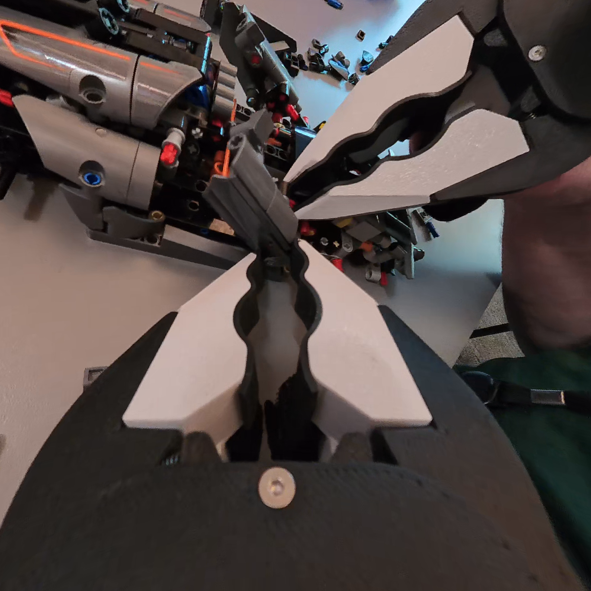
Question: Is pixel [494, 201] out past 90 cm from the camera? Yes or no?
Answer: No

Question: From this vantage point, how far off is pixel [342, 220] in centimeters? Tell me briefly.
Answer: That's 16.2 cm.

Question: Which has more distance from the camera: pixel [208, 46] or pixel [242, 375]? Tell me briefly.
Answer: Probably pixel [208, 46].

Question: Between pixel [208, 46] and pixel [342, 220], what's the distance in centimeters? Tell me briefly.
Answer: About 9.8 cm, straight-line.

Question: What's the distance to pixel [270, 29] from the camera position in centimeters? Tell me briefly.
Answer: About 23.2 cm from the camera.

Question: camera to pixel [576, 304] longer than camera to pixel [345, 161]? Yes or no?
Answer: Yes

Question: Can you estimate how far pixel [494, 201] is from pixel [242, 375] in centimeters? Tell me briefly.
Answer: Roughly 40.9 cm in a straight line.

